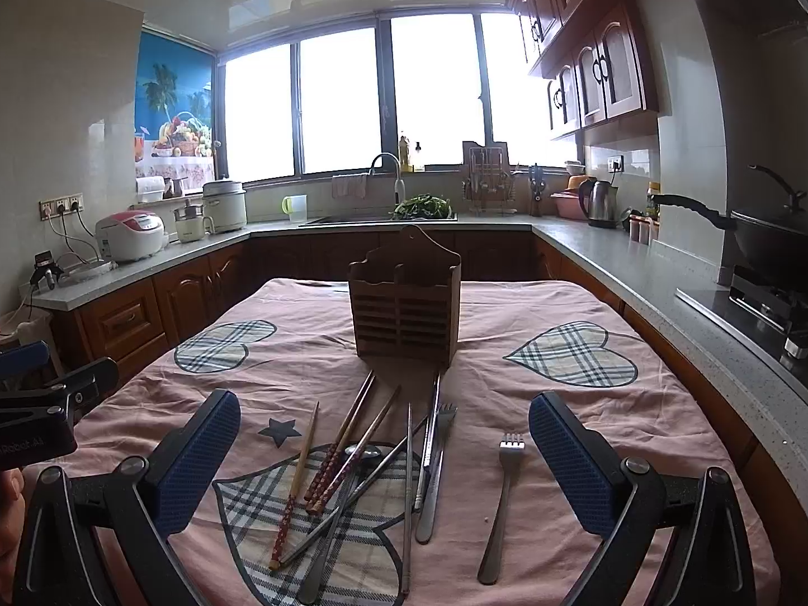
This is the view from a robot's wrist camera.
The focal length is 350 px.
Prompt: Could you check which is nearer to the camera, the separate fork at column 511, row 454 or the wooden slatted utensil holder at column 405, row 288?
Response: the separate fork

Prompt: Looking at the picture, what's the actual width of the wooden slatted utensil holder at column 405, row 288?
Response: 15.0 cm

